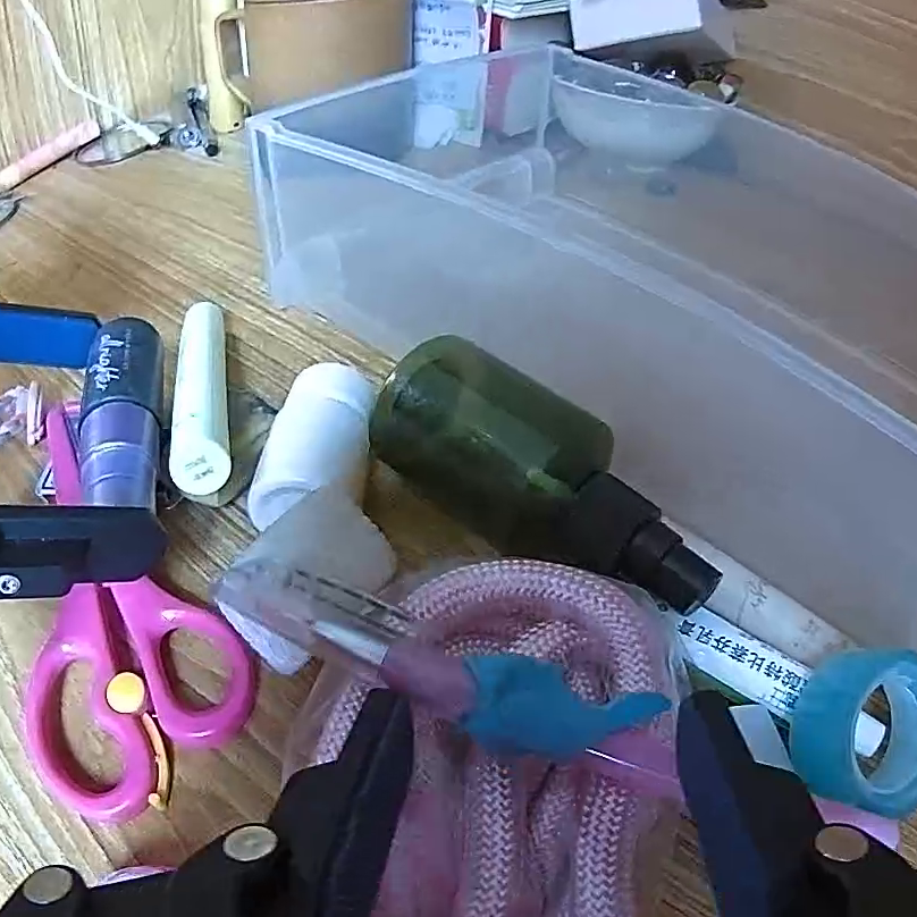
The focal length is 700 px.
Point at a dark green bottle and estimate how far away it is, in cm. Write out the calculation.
Position in the image: (486, 443)
Edge pixels: (384, 384), (716, 586)
Span in the image = √((716 − 384)² + (586 − 384)²) = 389 px
Actual span ≈ 9.5 cm
Distance from the camera = focal length × actual span ÷ span in the image = 700 × 9.5 ÷ 389 = 17.1 cm
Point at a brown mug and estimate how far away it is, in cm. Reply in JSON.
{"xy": [316, 22], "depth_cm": 24.8}
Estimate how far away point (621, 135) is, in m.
0.28
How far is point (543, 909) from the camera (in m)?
0.11
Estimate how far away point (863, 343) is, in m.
0.27
